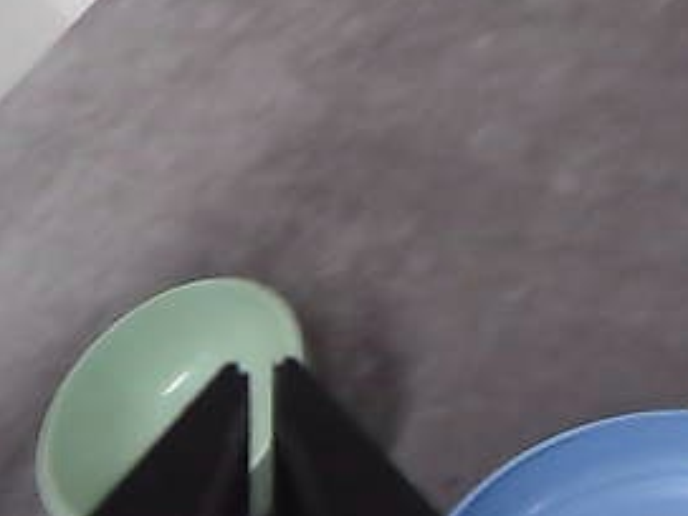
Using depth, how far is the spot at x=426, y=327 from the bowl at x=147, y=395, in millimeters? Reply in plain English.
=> Straight-line distance, the spot at x=426, y=327 to the bowl at x=147, y=395: 148 mm.
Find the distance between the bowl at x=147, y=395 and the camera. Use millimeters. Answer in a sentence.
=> The range from the camera to the bowl at x=147, y=395 is 587 mm.
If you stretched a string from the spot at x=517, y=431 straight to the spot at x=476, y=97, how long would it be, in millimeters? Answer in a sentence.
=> The estimated distance from the spot at x=476, y=97 to the spot at x=517, y=431 is 219 mm.
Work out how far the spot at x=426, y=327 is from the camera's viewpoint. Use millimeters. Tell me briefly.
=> The spot at x=426, y=327 is at a depth of 552 mm.
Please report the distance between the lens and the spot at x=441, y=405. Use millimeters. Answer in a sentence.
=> Looking through the camera, the spot at x=441, y=405 is about 519 mm away.
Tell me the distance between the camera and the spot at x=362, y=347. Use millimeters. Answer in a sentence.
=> In this image, the depth of the spot at x=362, y=347 is roughly 561 mm.
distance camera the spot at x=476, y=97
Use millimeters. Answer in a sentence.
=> From the look of it, the spot at x=476, y=97 is 643 mm from the camera.
